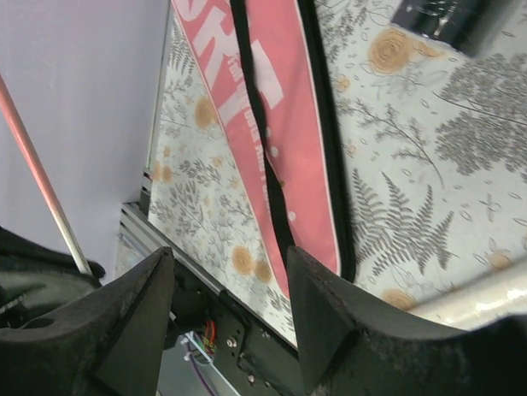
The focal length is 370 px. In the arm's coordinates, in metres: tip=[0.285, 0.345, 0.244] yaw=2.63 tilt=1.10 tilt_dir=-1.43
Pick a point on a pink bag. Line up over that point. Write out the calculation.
Pink bag: pixel (279, 126)
Spot straight below the gripper: (454, 213)
Gap right in the picture ≈ -0.177 m
Gap up in the picture ≈ 0.086 m
Picture right, in the arm's axes = (cos(yaw), sin(yaw)) = (cos(2.63), sin(2.63)) = (-0.872, 0.490)
Picture up, in the arm's axes = (-sin(yaw), cos(yaw)) = (-0.490, -0.872)
Move = gap right × picture right + gap up × picture up = -0.177 × (-0.872, 0.490) + 0.086 × (-0.490, -0.872) = (0.112, -0.162) m
New position = tip + move = (0.285, 0.345) + (0.112, -0.162) = (0.397, 0.183) m
Length of the move = √(0.112² + (-0.162)²) = 0.197 m
Lined up already (within 0.02 m)? 0.197 ≥ 0.02, so no
